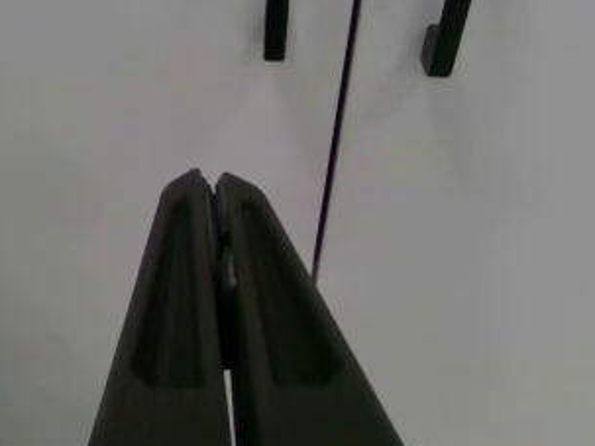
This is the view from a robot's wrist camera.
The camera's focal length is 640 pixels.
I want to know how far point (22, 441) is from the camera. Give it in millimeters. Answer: 583 mm
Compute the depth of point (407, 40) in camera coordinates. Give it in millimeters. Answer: 332 mm
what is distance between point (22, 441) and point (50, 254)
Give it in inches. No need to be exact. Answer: 10 in
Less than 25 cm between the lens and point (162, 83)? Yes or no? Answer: no
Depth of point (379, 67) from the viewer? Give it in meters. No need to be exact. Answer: 0.34 m
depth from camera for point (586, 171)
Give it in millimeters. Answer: 383 mm
